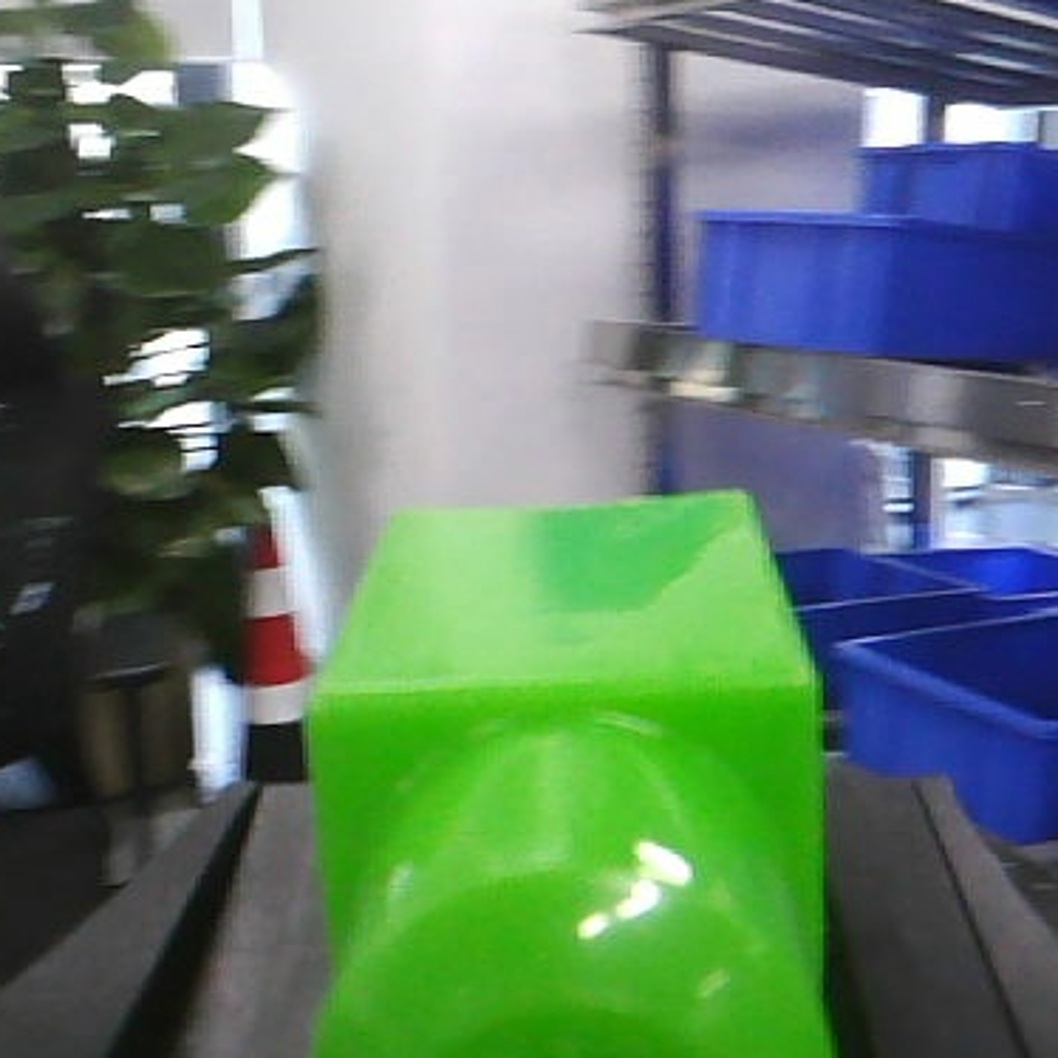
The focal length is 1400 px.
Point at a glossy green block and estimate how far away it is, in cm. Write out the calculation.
Position in the image: (564, 683)
Endpoints: (321, 854), (824, 854)
Span in pixels = 824 − 321 = 503 px
Actual span ≈ 3.0 cm
Distance from the camera = focal length × actual span / span in pixels = 1400 × 3.0 / 503 = 8.3 cm
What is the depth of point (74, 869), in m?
1.594
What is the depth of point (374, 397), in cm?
254.8
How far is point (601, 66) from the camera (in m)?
2.346
